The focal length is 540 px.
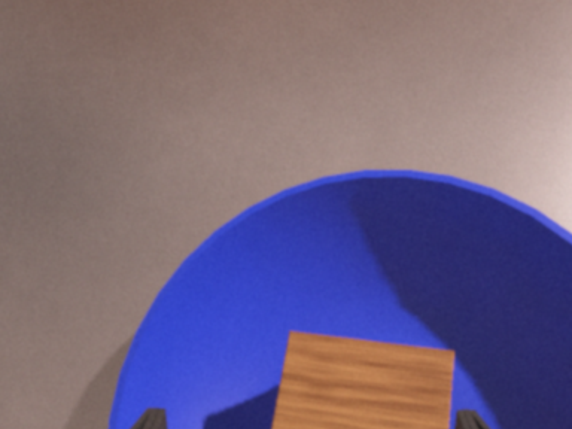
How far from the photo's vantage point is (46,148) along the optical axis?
0.312 metres

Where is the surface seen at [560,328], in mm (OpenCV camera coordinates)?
(94, 39, 182)

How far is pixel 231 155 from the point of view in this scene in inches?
10.93

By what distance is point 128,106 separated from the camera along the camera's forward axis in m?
0.310

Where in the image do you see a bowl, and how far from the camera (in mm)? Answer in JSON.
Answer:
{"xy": [419, 286], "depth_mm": 214}

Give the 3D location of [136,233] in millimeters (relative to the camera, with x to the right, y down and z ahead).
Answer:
(-74, 10, 272)

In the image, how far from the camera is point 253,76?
29.7cm

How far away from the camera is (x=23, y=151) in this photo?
31.5cm

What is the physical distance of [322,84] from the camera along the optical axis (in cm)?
28.3

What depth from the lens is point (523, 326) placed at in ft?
0.630

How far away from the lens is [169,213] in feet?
0.892
